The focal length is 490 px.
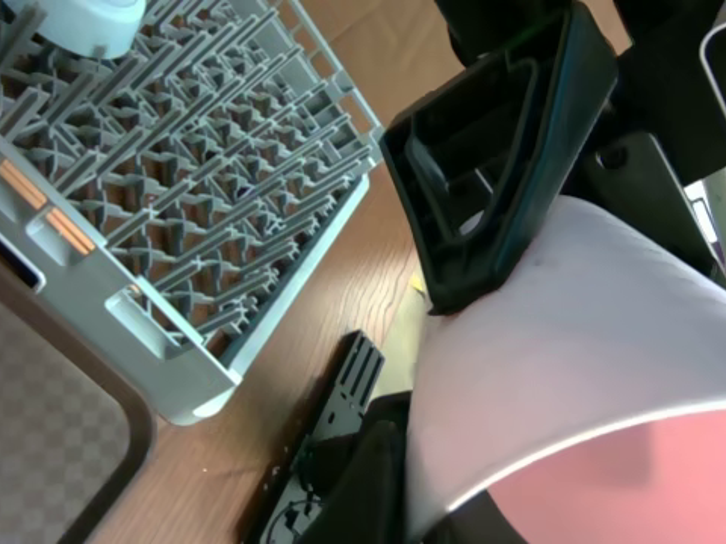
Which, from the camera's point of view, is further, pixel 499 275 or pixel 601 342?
pixel 499 275

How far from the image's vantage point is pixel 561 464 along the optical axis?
110 mm

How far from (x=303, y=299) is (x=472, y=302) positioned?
557mm

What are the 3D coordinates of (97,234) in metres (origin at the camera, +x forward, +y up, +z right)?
(0.347, 0.025, -0.179)

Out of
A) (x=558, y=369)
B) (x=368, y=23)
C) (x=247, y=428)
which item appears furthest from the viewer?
(x=368, y=23)

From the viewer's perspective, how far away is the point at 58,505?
1.178ft

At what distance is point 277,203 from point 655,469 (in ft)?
1.883

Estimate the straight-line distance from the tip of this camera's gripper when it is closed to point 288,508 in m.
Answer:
0.440

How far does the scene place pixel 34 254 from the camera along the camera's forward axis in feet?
1.191

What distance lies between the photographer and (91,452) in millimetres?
386

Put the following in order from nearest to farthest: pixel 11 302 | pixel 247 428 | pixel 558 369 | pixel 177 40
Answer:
pixel 558 369 → pixel 11 302 → pixel 247 428 → pixel 177 40

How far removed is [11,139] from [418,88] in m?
0.565

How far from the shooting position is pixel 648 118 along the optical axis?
139 mm

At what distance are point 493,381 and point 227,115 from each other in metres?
0.599

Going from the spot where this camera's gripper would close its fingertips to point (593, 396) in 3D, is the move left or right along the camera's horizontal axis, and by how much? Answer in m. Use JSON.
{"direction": "right", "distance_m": 0.020}

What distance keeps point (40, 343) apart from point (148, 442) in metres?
0.113

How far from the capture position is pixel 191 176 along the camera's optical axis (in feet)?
1.706

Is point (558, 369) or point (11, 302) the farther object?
point (11, 302)

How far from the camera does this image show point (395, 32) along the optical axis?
0.753 m

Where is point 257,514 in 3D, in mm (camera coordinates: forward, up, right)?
(477, -232, -100)

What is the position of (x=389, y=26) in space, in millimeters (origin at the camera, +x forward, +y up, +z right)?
(750, 377, 42)

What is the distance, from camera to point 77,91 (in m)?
0.408

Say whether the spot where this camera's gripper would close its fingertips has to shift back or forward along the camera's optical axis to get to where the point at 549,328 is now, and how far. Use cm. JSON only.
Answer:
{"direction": "back", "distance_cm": 2.6}

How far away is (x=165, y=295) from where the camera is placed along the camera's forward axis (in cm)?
46.6

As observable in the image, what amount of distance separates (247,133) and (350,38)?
271 mm

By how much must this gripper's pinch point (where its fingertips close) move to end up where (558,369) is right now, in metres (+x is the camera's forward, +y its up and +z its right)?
(-0.034, 0.021, 0.018)

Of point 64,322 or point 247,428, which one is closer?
point 64,322
